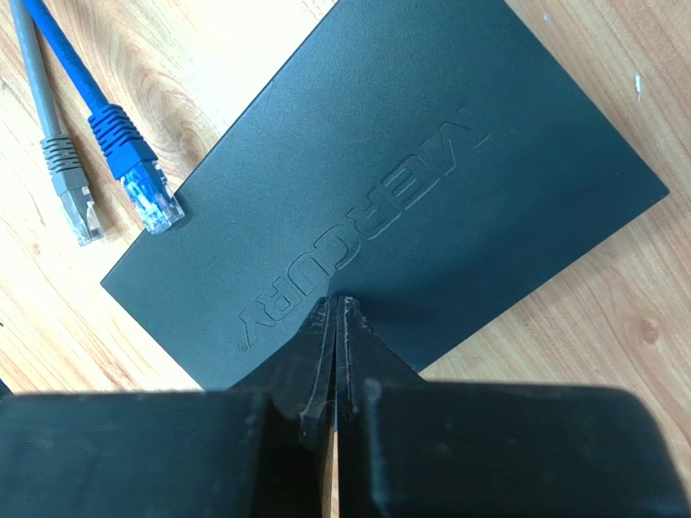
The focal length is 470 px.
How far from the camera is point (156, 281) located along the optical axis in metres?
0.16

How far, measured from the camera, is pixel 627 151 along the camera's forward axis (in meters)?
0.12

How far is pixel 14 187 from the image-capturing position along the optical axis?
19.5 centimetres

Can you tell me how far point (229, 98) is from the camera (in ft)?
0.54

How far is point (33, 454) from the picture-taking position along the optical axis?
31 millimetres

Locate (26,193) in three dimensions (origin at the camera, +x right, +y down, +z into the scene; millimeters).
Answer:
(-137, -28, 195)

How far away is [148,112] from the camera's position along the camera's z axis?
0.17 m

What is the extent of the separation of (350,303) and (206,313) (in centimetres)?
5.5

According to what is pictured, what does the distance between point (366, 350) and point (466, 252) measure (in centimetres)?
5.4

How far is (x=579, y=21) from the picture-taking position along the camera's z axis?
13.8cm

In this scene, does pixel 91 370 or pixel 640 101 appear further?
pixel 91 370

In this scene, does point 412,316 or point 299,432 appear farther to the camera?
point 412,316

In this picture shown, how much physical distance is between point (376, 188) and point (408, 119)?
0.02 meters

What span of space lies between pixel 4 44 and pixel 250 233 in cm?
13.1

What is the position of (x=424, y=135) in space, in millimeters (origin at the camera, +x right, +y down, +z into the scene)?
(22, -35, 130)

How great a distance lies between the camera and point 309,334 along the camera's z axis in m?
0.11

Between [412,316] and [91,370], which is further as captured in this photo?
[91,370]
